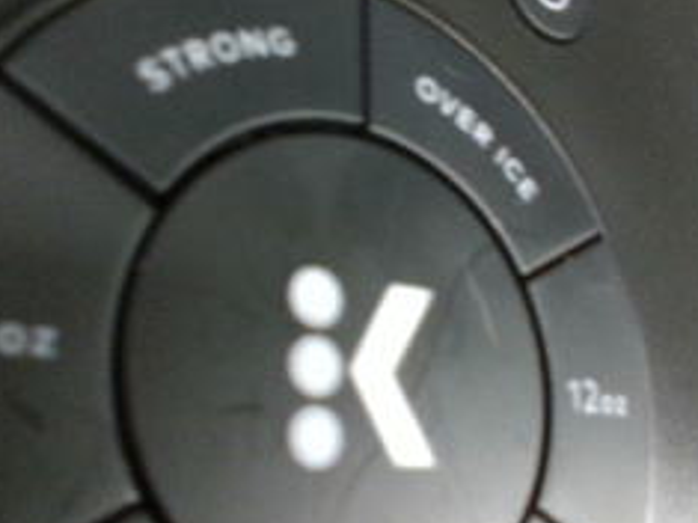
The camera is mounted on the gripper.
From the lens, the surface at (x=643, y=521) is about 8cm away.
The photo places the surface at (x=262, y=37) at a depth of 7cm.
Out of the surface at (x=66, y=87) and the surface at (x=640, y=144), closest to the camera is the surface at (x=66, y=87).
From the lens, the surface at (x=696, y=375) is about 9cm away.
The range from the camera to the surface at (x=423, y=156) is 8cm.
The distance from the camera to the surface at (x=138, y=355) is 6cm.
